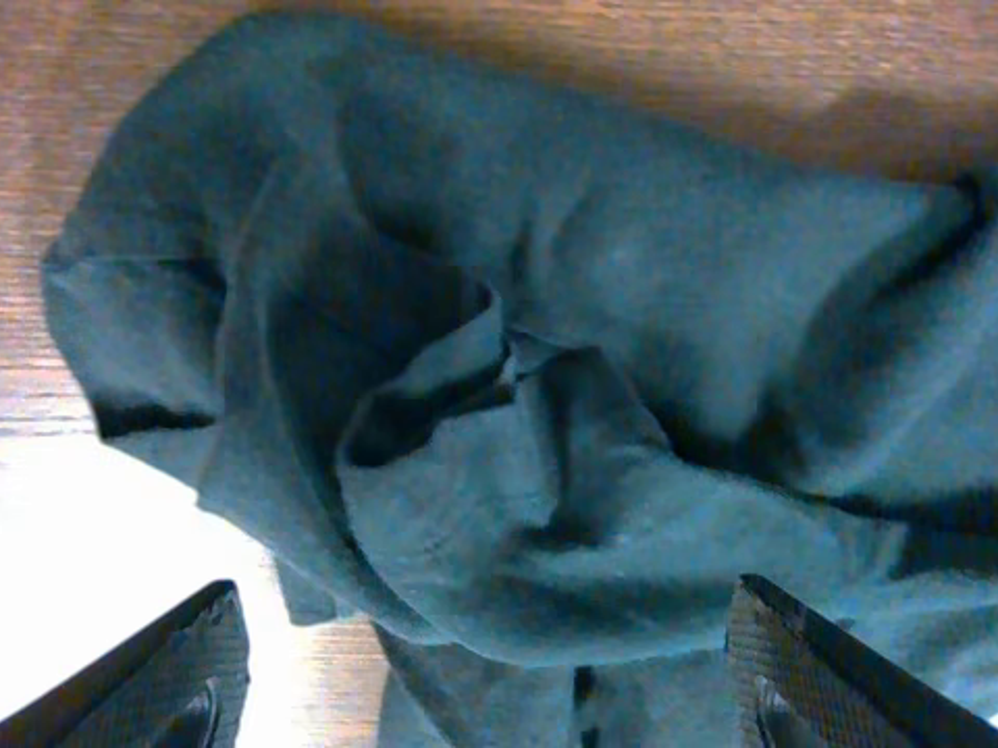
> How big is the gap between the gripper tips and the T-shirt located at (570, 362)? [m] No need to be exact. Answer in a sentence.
Measured from the fingertips, the T-shirt located at (570, 362) is 0.10 metres away.
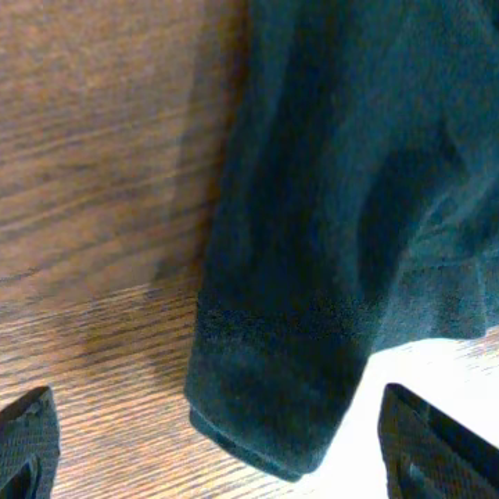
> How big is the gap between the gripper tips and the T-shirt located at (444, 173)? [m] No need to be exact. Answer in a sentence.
Measured from the fingertips, the T-shirt located at (444, 173) is 0.09 metres away.
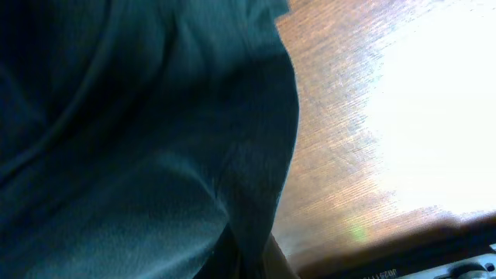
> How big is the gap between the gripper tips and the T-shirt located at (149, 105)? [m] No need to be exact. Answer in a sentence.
Measured from the fingertips, the T-shirt located at (149, 105) is 0.15 metres away.
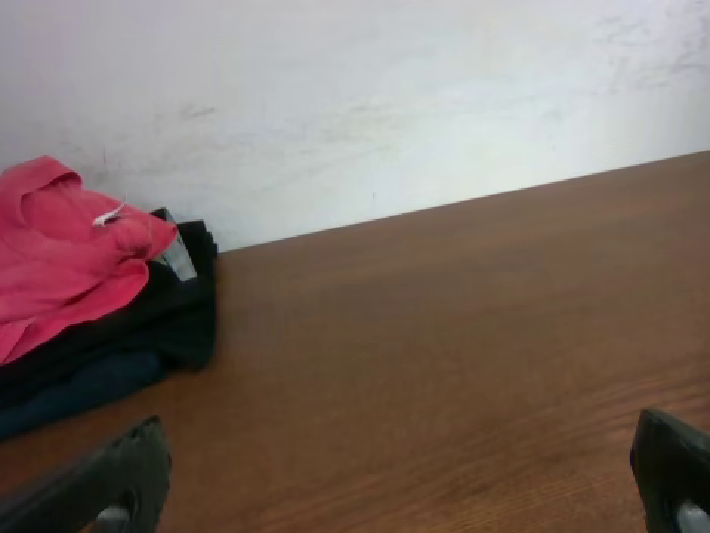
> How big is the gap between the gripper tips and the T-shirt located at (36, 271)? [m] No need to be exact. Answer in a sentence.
Measured from the fingertips, the T-shirt located at (36, 271) is 0.39 metres away.
